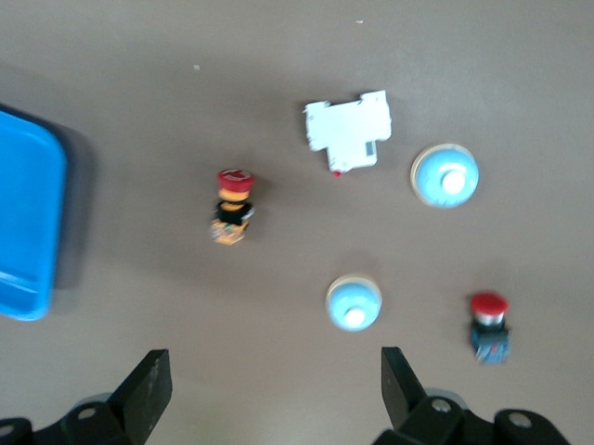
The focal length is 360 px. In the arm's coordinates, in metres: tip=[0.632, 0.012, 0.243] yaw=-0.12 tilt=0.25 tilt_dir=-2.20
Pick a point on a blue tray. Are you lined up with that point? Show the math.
Blue tray: at (32, 153)
Going straight down, the gripper lands at: (315, 202)
Error right in the image ≈ -0.327 m
Error up in the image ≈ 0.055 m
Image right, in the arm's axes = (cos(yaw), sin(yaw)) = (cos(-0.12), sin(-0.12)) = (0.993, -0.120)
Image up, in the arm's axes = (-sin(yaw), cos(yaw)) = (0.120, 0.993)
Move = error right × image right + error up × image up = -0.327 × (0.993, -0.120) + 0.055 × (0.120, 0.993) = (-0.318, 0.094) m
New position = tip + move = (0.632, 0.012) + (-0.318, 0.094) = (0.314, 0.106) m
Distance to move = √((-0.318)² + 0.094²) = 0.332 m
Lined up (within 0.02 m)? 0.332 ≥ 0.02, so no
